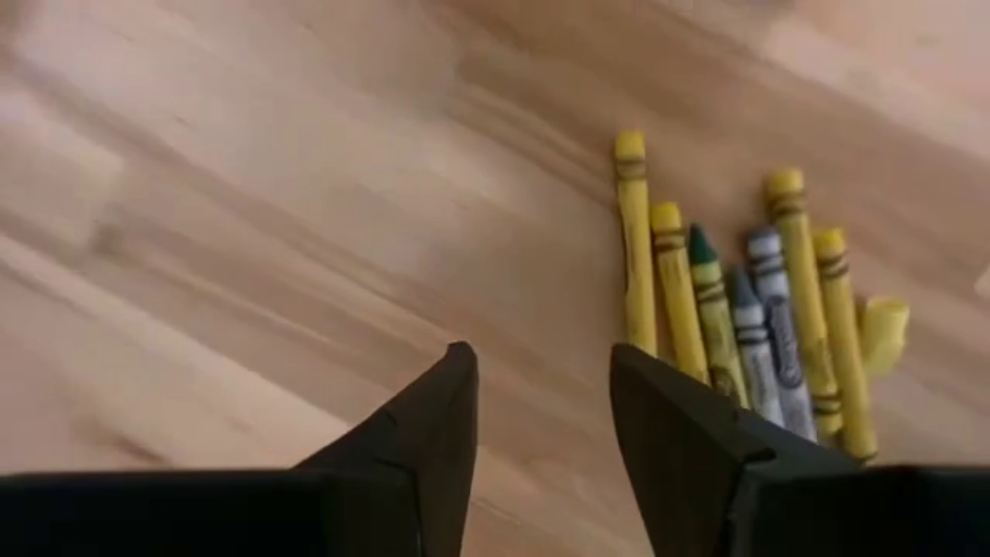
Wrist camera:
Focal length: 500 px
Input: How would the fingertips need to move, in millimeters along the camera axes x right, y down, z forward, to reach the slanted yellow crayon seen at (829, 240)? Give x, y, z.
Output: (86, -30, 39)
Input: Relative to the point where the closed fingertips meet, find the position of the yellow stub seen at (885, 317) along the camera axes x right, y down, z forward. Give the answer in millimeters.
Output: (105, -7, 41)
